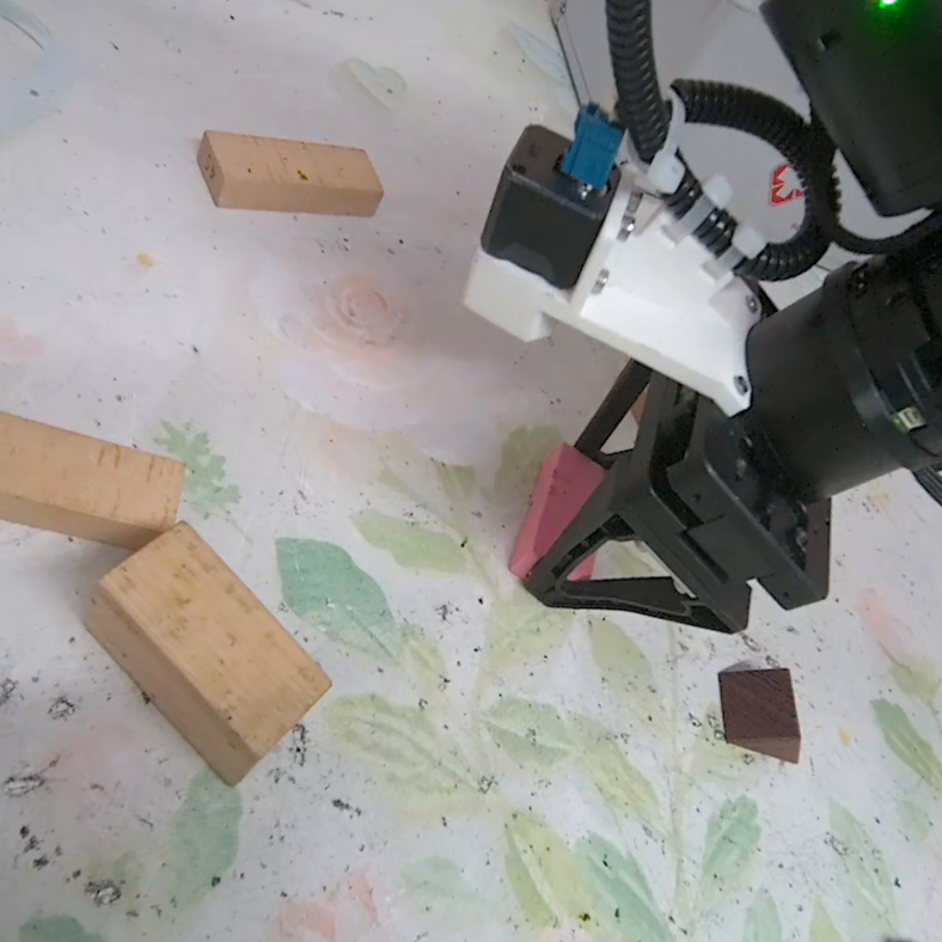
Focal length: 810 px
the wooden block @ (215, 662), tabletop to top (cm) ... 3.0
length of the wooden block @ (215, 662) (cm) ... 5.9
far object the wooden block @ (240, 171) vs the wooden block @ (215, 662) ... wooden block @ (240, 171)
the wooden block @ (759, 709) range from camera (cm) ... 33.2
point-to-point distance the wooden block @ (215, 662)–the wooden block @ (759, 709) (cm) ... 22.3
